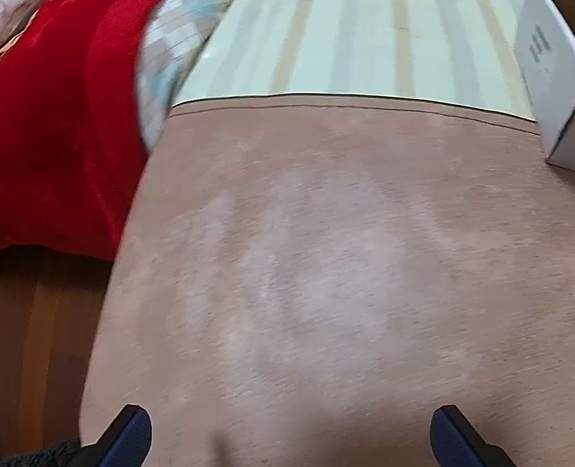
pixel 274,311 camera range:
6.5 in.
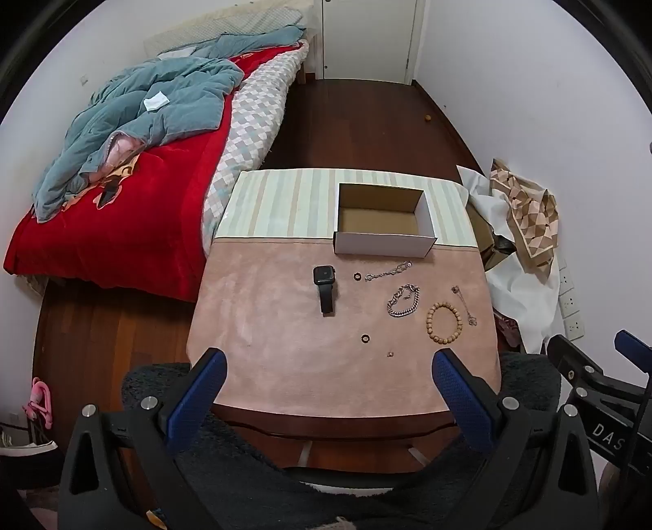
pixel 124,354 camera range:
30.4 in.
